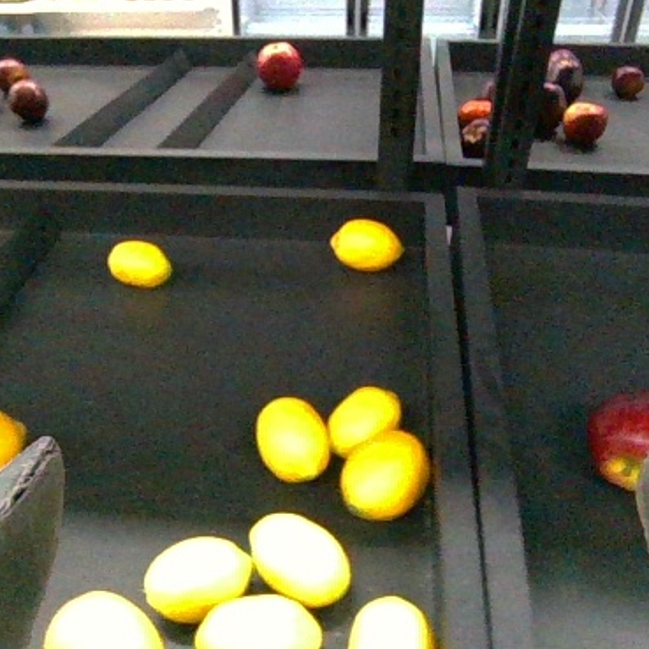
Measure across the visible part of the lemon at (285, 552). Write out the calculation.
Physical span ≈ 8.0 cm
Edge pixels: (250, 534), (349, 584)
Span in pixels = √((349 - 250)² + (584 - 534)²) = 111 px
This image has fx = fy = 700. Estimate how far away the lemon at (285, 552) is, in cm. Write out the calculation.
Depth = focal length × physical span / span in pixels = 700 × 8.0 / 111 = 50.5 cm
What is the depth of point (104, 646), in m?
0.427
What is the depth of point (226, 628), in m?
0.437
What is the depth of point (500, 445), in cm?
52.3
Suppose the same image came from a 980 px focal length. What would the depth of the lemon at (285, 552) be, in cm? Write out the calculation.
Depth = focal length × physical span / span in pixels = 980 × 8.0 / 111 = 70.6 cm
